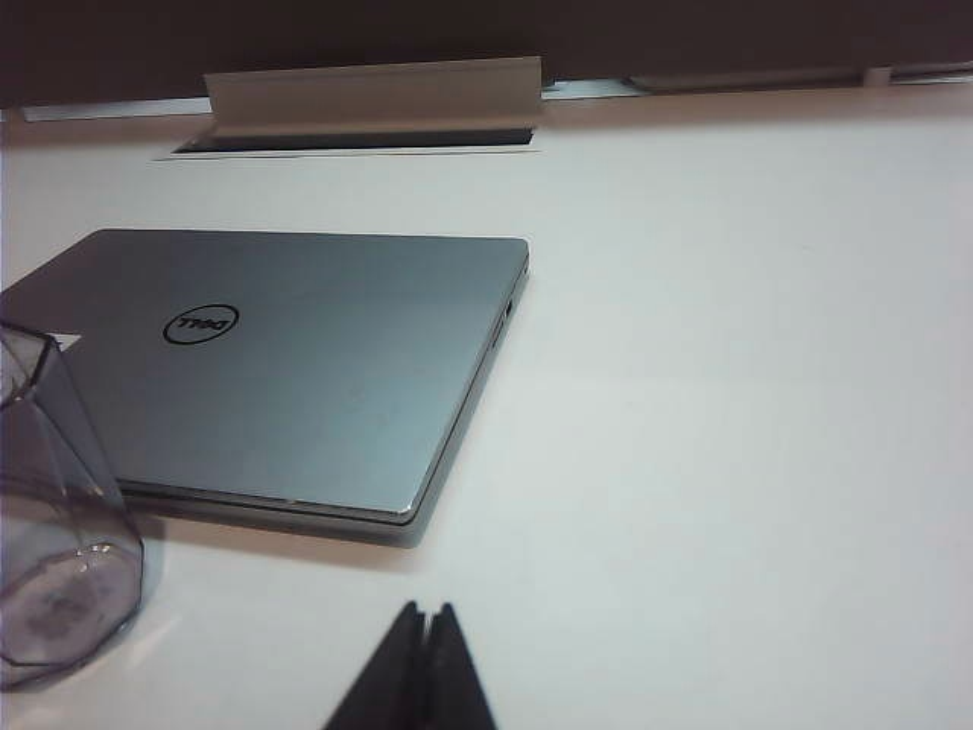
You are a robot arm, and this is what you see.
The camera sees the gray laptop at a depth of 32.4 centimeters.
